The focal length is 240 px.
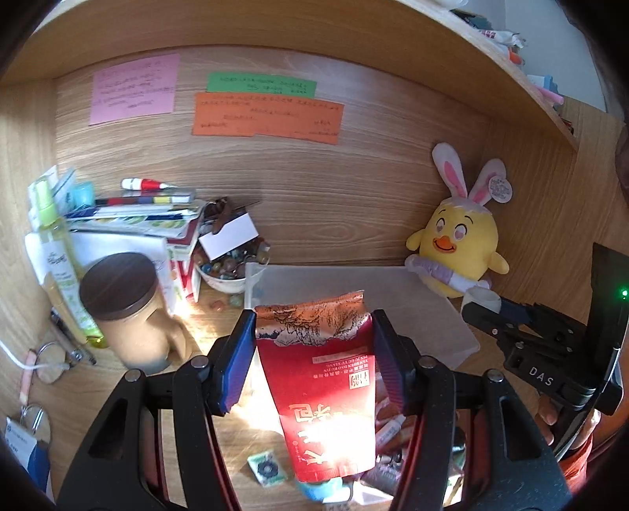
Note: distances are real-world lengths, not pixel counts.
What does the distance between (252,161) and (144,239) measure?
187 mm

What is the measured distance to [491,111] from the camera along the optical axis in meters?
0.297

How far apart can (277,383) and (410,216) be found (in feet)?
1.387

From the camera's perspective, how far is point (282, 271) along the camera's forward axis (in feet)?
0.962

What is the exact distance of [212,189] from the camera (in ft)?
1.059

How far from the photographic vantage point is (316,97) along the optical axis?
0.283m

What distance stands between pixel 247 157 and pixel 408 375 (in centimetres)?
32.6

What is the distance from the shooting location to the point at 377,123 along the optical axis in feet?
1.066

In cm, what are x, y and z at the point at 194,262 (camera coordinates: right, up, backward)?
(-16.1, -1.0, -29.5)

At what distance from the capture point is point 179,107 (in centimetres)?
24.0

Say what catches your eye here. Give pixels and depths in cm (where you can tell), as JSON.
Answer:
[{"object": "clear bin", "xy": [432, 311]}, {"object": "lidded jar", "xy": [125, 307], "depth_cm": 15.0}, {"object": "plush chick", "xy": [459, 244], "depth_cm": 34.3}, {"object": "desk", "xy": [220, 322], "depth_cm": 29.3}]

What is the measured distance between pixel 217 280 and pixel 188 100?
244 mm

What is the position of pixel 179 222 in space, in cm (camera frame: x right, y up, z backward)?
(-14.4, 3.5, -22.9)

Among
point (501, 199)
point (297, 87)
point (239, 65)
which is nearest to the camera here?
point (239, 65)

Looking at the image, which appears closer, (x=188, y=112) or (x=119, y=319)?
(x=119, y=319)

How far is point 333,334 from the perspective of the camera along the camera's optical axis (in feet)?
0.336

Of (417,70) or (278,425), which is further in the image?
(417,70)

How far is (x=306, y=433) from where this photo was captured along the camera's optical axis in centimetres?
10.4
